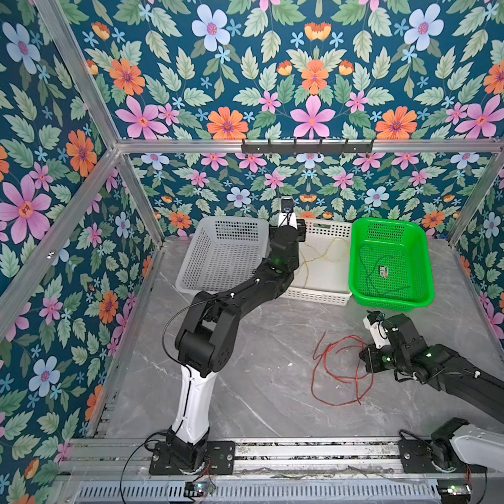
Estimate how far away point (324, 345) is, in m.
0.943
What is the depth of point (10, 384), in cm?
62.3
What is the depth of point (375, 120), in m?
0.901
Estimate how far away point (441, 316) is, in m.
1.003
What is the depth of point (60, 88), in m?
0.746
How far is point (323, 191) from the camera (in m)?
1.105
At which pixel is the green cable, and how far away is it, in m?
(368, 276), 1.094 m
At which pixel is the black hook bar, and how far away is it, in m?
(269, 148), 0.934 m
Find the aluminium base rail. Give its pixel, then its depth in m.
(80, 459), 0.767 m
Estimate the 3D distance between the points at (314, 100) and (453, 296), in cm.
77.6
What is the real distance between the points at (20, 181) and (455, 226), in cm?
132.7
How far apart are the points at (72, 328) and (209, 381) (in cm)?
47.9
